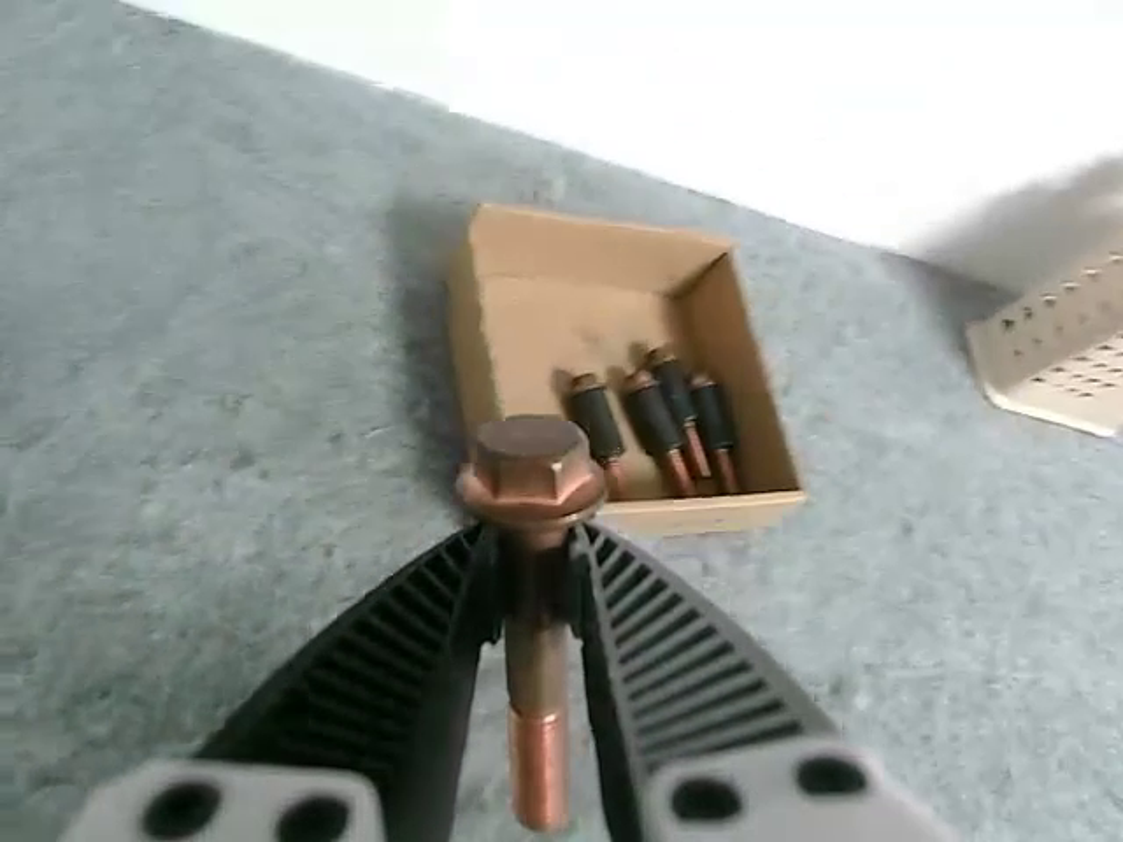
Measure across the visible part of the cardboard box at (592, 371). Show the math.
Real span ≈ 16.4 cm
Edge pixels: (453, 352), (771, 397)
Apparent span = √((771 - 453)² + (397 - 352)²) = 321 px
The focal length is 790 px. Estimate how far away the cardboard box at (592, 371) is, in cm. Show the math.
Distance = focal length × real span / apparent span = 790 × 16.4 / 321 = 40.4 cm
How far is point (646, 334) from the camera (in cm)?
44.8
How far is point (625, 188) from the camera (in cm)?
49.7
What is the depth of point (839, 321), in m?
0.531
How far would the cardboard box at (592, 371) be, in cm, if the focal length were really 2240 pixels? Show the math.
Distance = focal length × real span / apparent span = 2240 × 16.4 / 321 = 114.4 cm
